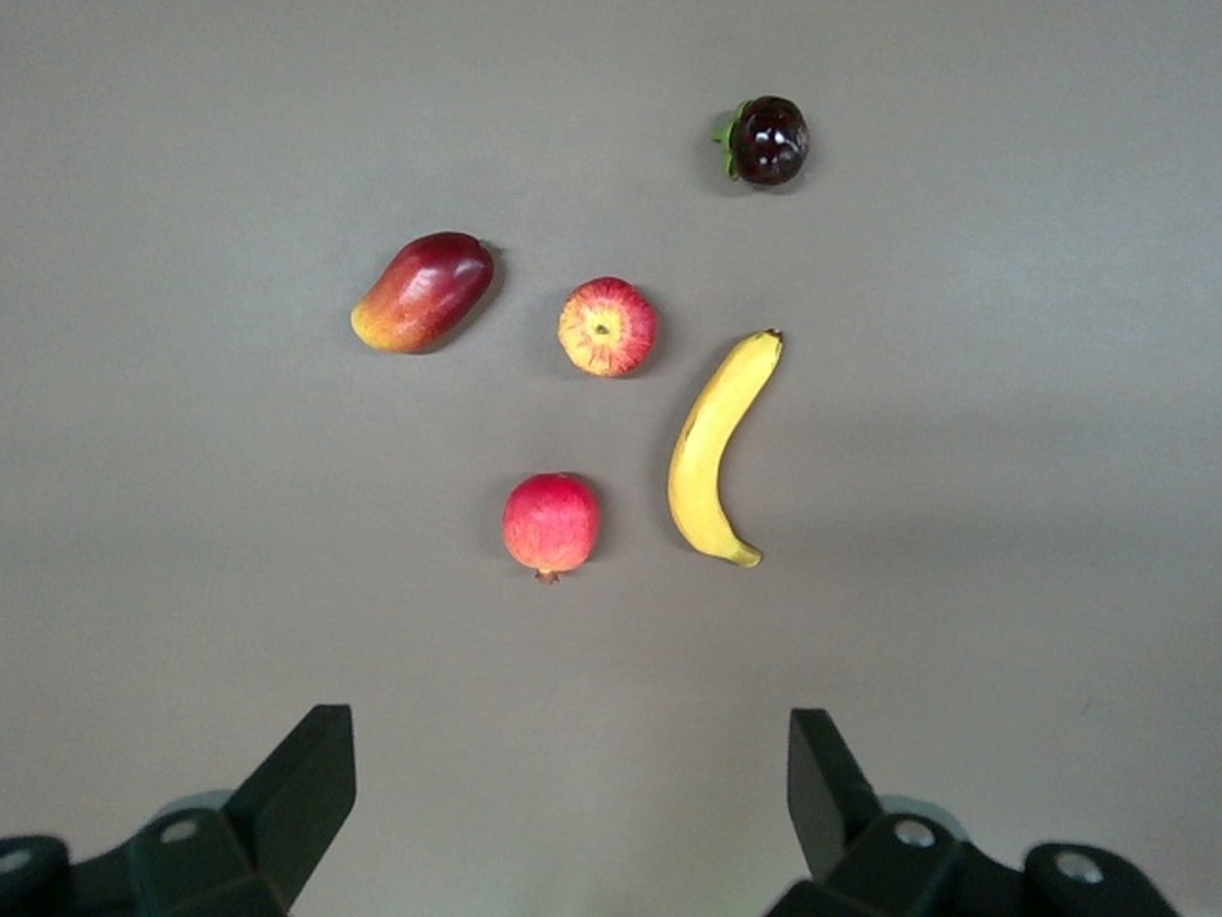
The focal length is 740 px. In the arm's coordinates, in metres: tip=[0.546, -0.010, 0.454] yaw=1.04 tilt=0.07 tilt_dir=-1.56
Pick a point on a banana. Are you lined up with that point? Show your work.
Banana: at (749, 363)
Where the gripper would land: (640, 470)
Gap right in the image ≈ 0.086 m
Gap up in the image ≈ 0.086 m
Image right, in the arm's axes = (cos(yaw), sin(yaw)) = (cos(1.04), sin(1.04)) = (0.506, 0.862)
Image up, in the arm's axes = (-sin(yaw), cos(yaw)) = (-0.862, 0.506)
Move = gap right * image right + gap up * image up = 0.086 * (0.506, 0.862) + 0.086 * (-0.862, 0.506) = (-0.031, 0.118) m
Target = tip + move = (0.546, -0.010) + (-0.031, 0.118) = (0.515, 0.108) m
Distance to move = sqrt((-0.031)^2 + 0.118^2) = 0.122 m
Lined up (within 0.02 m)? 0.122 >= 0.02, so no
